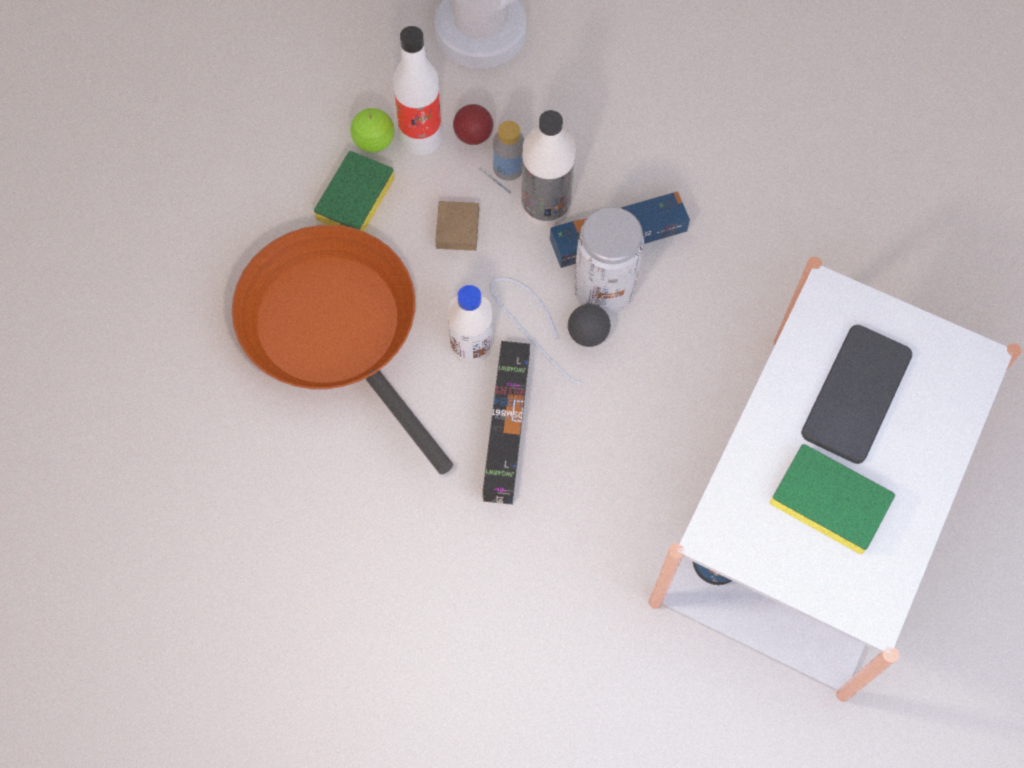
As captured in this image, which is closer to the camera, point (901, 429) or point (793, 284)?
point (901, 429)

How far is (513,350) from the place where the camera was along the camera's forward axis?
71.53 inches

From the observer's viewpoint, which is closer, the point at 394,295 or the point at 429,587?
the point at 429,587

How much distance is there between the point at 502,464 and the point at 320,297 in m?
0.353

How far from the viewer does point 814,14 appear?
6.843 ft

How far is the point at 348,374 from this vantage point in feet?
6.055

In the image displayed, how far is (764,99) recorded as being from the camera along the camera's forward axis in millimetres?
2026

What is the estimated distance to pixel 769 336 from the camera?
187.8 cm

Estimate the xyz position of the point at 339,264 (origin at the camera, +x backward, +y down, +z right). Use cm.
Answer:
(-191.0, -16.2, -23.4)

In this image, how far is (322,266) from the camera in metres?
1.908

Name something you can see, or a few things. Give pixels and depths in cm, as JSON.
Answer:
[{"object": "jar", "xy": [608, 259], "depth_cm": 174.9}, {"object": "ball", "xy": [589, 325], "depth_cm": 182.2}]

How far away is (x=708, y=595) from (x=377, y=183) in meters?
0.713

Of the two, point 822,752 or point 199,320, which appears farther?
point 199,320

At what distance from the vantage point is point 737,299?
1899mm

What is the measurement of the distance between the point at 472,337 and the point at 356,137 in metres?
0.365

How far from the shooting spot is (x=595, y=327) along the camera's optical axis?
182.3cm

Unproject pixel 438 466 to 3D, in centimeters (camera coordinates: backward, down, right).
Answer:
(-172.4, 10.1, -9.0)

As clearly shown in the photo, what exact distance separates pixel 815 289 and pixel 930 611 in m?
0.428
